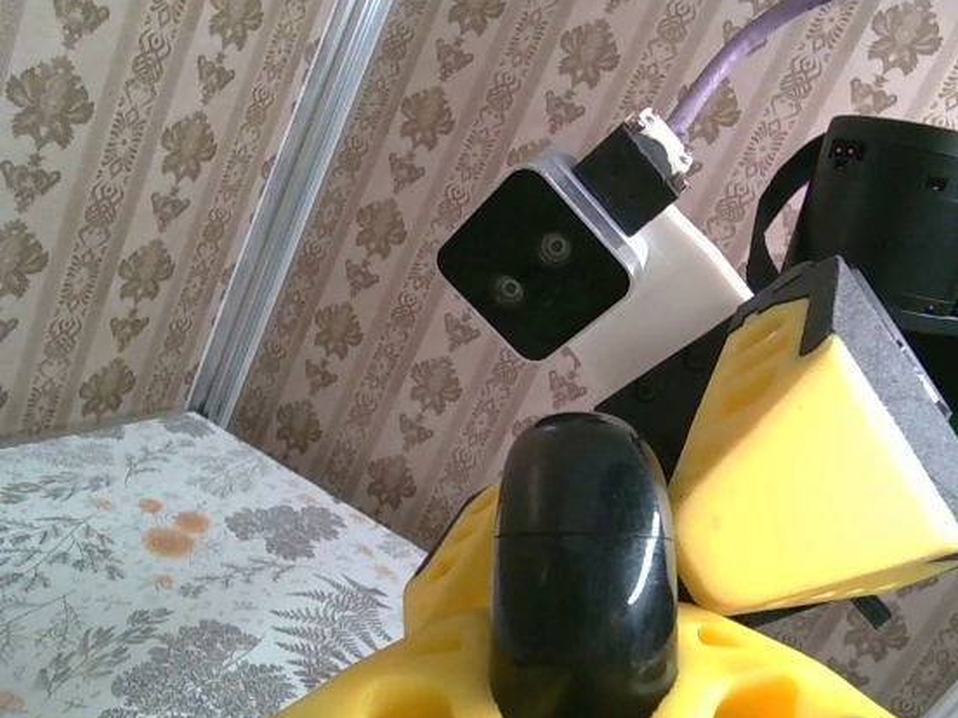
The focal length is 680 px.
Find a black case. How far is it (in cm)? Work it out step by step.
Location: (582, 592)
Edges: (492, 613), (675, 613)
Apparent size = 675 − 492 = 183 px
Physical size ≈ 1.9 cm
Distance from the camera = focal length × physical size ÷ apparent size = 680 × 1.9 ÷ 183 = 7.1 cm
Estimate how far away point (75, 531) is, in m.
0.537
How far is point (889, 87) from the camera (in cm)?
66.6
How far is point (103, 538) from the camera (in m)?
0.544
